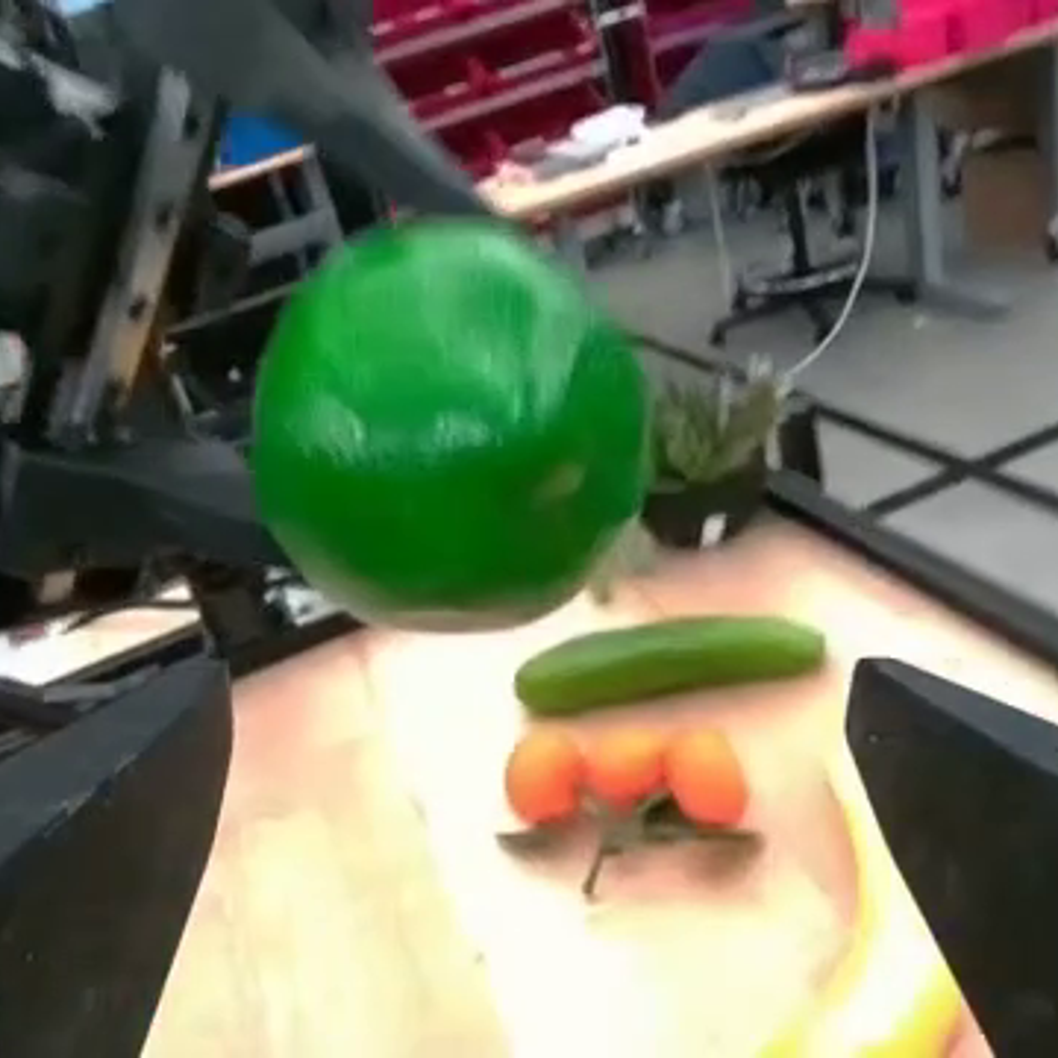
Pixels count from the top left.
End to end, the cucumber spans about 162 millimeters.
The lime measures 61 millimeters across.
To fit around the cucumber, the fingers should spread 39 millimeters.
